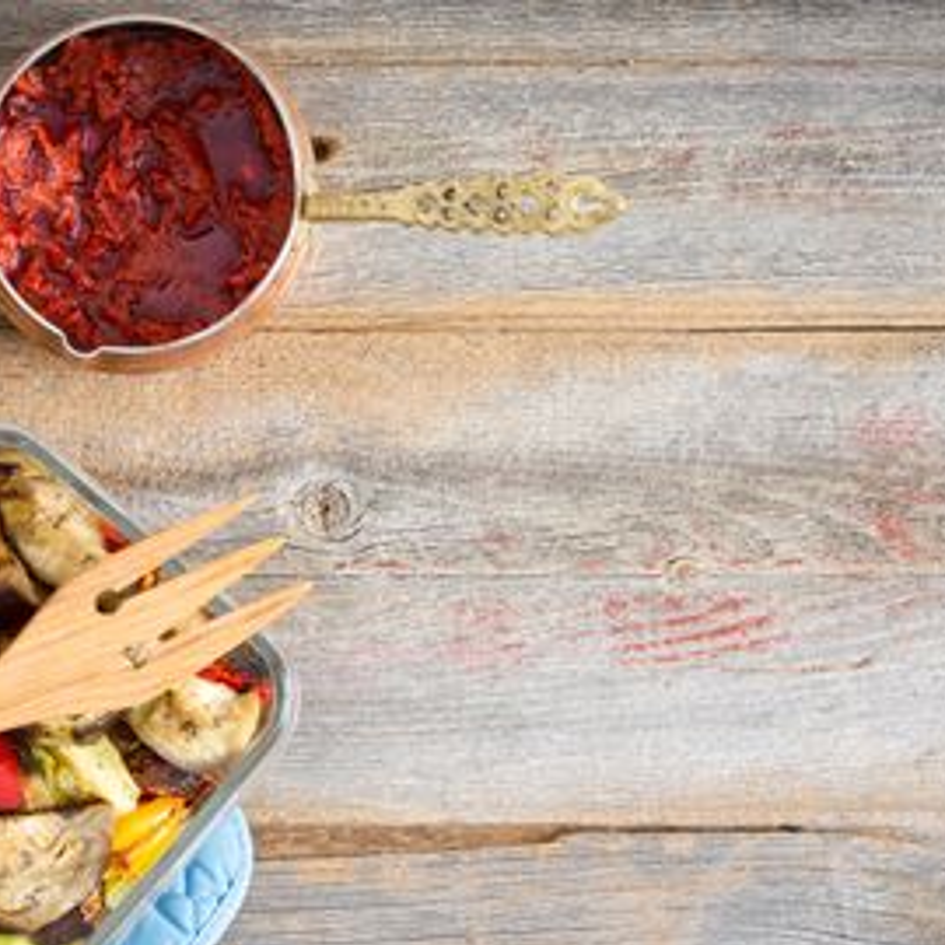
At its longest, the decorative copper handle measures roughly 10.9 cm.
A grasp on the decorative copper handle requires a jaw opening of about 1.9 cm.
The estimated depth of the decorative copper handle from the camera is 100.8 cm.
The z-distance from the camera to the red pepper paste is 96.5 cm.
